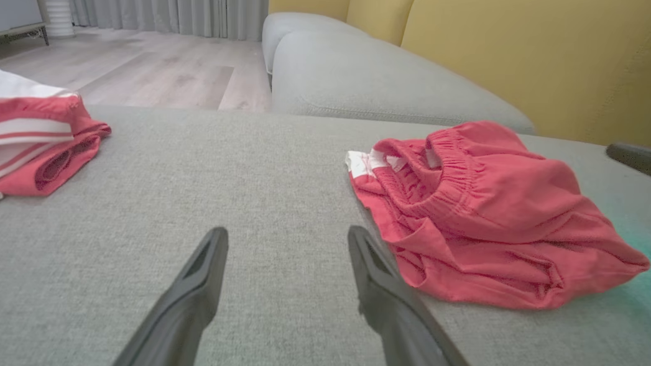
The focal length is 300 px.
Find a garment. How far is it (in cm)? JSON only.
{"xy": [502, 240], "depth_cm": 17.9}
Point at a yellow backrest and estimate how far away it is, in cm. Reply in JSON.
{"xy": [566, 40], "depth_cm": 63.7}
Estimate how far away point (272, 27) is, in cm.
185.8
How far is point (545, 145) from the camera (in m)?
0.395
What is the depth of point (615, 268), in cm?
17.2
